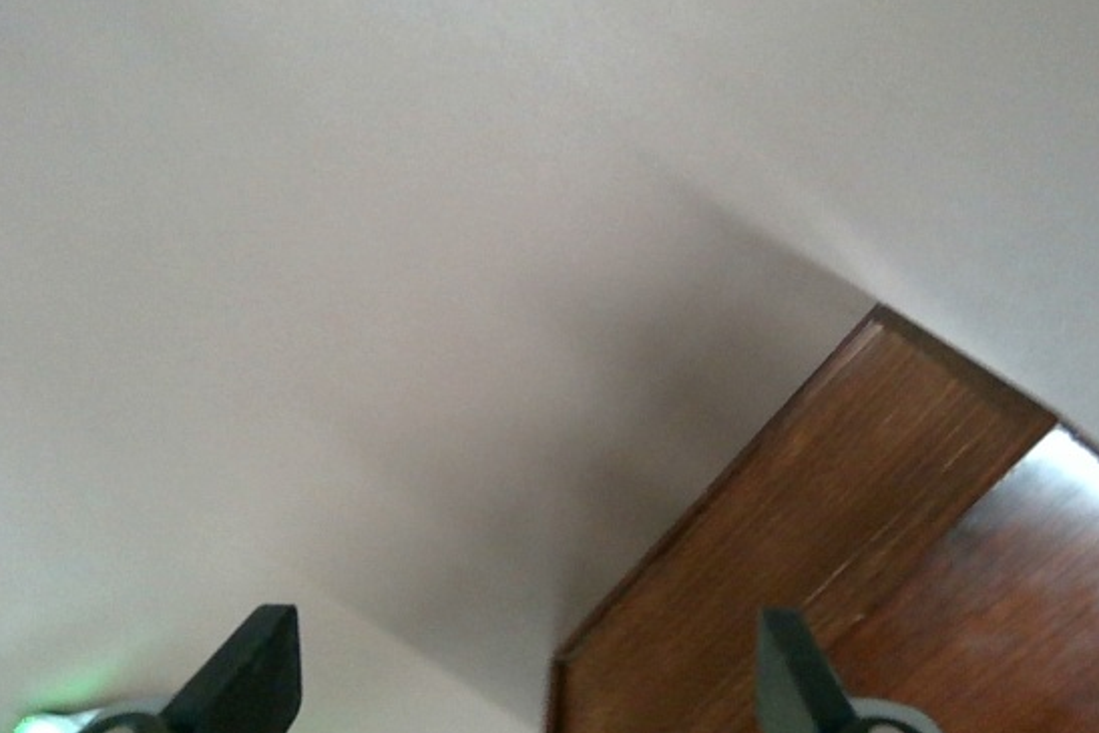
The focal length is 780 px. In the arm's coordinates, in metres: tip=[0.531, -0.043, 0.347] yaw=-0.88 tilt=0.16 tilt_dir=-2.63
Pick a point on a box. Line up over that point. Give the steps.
Box: at (893, 547)
Where the gripper would land: (575, 318)
Gap right in the picture ≈ 0.142 m
Gap up in the picture ≈ -0.064 m
Picture right, in the arm's axes = (cos(yaw), sin(yaw)) = (cos(-0.88), sin(-0.88)) = (0.637, -0.771)
Picture up, in the arm's axes = (-sin(yaw), cos(yaw)) = (0.771, 0.637)
Move = gap right · picture right + gap up · picture up = 0.142 · (0.637, -0.771) + (-0.064) · (0.771, 0.637) = (0.041, -0.150) m
Goal = tip + move = (0.531, -0.043) + (0.041, -0.150) = (0.572, -0.193) m
Distance to move = √(0.041² + (-0.150)²) = 0.156 m
Lined up before moving (within 0.02 m)? 0.156 ≥ 0.02, so no
